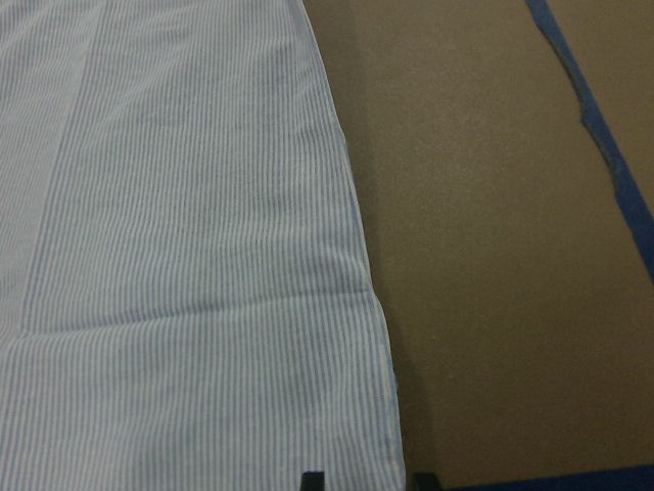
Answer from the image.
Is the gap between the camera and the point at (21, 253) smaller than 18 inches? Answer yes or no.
yes
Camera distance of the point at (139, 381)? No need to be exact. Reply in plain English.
In camera coordinates, the point at (139, 381) has a depth of 8 inches.
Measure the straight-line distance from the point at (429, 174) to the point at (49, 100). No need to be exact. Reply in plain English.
Between the point at (429, 174) and the point at (49, 100), the distance is 9 inches.
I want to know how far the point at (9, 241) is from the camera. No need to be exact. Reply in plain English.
The distance between the camera and the point at (9, 241) comes out to 9 inches.
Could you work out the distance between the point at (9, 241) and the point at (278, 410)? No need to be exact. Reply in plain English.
distance from the point at (9, 241) to the point at (278, 410) is roughly 7 inches
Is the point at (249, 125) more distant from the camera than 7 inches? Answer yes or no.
yes
